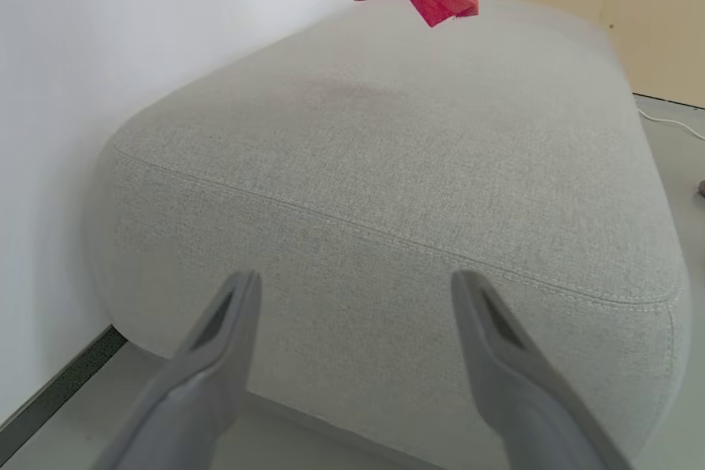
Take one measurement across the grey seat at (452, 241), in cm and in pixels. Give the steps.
Real size ≈ 56.6 cm
Edge pixels: (125, 336), (660, 182)
Apparent size = sqrt((660 - 125)^2 + (336 - 182)^2) = 557 px
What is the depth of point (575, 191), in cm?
40.0
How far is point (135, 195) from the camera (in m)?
0.43
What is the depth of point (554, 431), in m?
0.07
